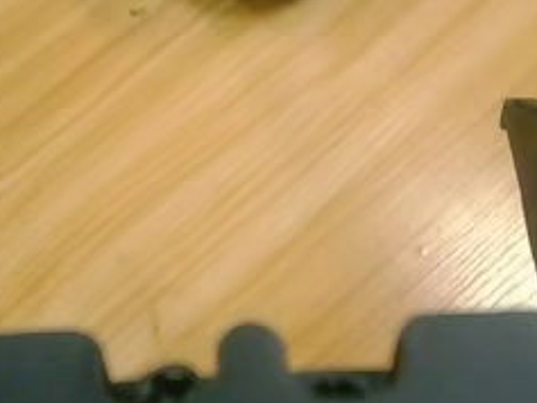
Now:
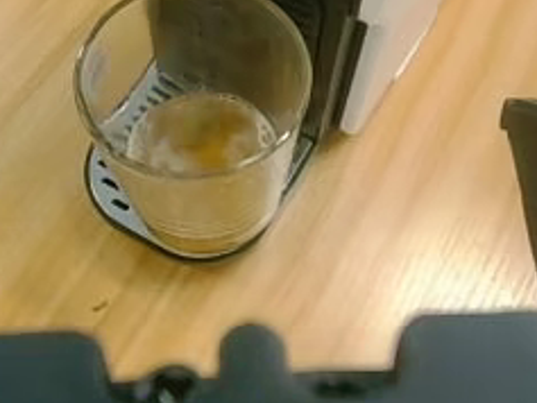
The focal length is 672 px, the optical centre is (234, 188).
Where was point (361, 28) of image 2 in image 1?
out of view
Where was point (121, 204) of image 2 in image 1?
out of view
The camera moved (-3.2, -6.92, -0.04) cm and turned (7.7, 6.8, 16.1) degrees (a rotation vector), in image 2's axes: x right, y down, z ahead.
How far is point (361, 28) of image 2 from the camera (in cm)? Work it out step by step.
Match in image 1: out of view, so can't triangulate
Estimated depth ≈ 23.4 cm
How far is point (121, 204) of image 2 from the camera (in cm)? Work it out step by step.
Match in image 1: out of view, so can't triangulate
Estimated depth ≈ 27.9 cm
